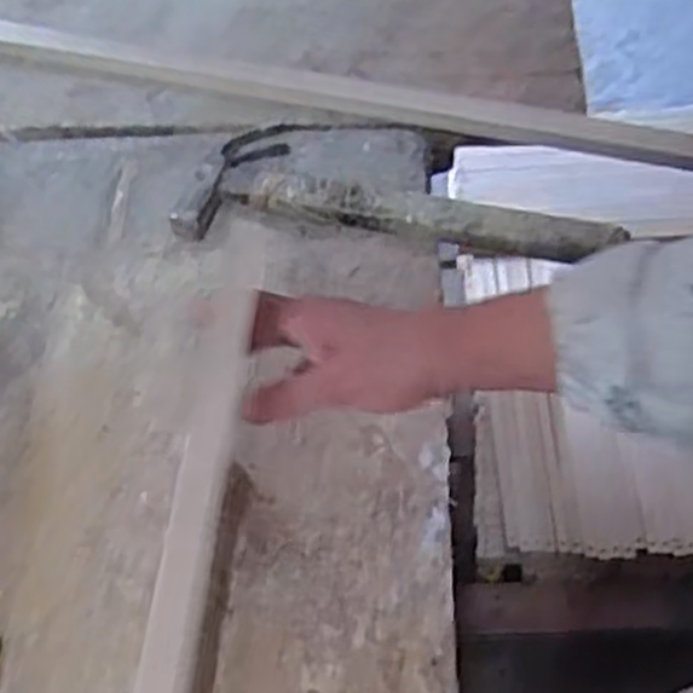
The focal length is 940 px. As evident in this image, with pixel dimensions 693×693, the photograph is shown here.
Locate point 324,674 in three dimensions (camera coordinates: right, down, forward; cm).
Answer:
(-1.3, 19.8, 54.9)

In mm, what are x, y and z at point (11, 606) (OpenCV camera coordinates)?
(-216, 167, 585)

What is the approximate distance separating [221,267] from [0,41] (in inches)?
13.61

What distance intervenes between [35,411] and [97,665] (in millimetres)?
201

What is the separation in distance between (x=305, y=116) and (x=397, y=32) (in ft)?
0.462

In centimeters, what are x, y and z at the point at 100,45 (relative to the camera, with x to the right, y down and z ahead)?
(-22.5, -27.1, 90.1)

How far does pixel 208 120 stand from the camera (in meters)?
0.865

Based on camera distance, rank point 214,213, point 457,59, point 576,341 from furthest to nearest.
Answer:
point 457,59 > point 214,213 > point 576,341

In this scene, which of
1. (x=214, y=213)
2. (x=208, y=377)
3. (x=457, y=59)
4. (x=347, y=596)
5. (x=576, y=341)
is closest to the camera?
(x=576, y=341)

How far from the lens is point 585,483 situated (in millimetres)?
1206

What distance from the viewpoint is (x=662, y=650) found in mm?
1219

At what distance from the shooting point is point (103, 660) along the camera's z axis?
1.836 ft

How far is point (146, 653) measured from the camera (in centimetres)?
56.3

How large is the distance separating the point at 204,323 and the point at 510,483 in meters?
0.628

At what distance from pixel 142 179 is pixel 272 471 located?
311 mm

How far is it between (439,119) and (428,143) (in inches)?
0.87

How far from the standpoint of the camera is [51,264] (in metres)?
0.752

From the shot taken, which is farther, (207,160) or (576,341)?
(207,160)

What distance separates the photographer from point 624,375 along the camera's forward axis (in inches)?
17.61

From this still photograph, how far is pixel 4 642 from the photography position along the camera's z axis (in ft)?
1.865

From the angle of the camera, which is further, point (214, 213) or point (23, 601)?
point (214, 213)

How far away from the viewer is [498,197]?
1.567m
